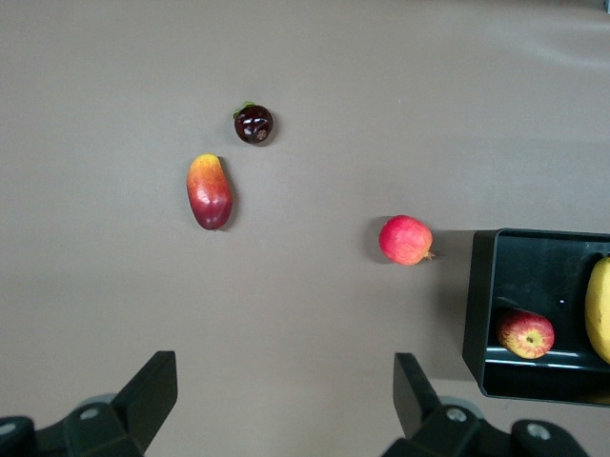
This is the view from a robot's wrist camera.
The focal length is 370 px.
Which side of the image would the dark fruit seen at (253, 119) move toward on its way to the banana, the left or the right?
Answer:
Right
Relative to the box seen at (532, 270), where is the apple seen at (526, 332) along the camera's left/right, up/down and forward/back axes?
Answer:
Left 4.3 cm / down 8.6 cm / back 5.7 cm
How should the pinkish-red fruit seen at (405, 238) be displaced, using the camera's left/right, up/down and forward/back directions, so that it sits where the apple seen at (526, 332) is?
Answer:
Right 18.1 cm / down 14.0 cm / back 0.0 cm
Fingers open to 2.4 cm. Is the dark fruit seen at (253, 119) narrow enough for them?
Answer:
No
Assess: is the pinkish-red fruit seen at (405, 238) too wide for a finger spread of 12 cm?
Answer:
No
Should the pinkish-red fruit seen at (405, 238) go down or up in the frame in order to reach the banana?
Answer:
Down
